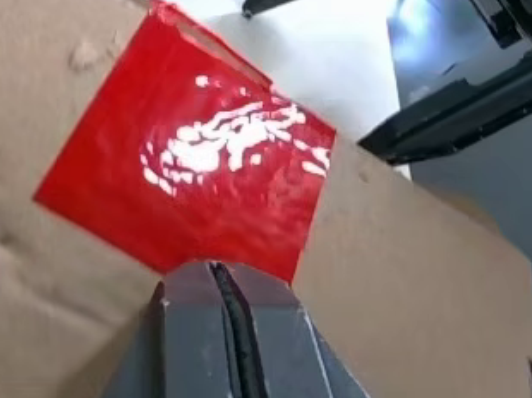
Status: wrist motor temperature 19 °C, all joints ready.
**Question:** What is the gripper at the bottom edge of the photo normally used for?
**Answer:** It is normally used for grasping and holding objects.

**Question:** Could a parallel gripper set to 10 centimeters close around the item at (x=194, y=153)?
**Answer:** Yes.

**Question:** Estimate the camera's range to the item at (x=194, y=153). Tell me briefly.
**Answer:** About 12 centimeters.

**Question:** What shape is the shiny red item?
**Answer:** The shiny red item is roughly square.

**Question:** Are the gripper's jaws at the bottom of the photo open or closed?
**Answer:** Closed or nearly closed

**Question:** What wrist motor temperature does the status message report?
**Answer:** The wrist motor temperature is reported as 19 °C.

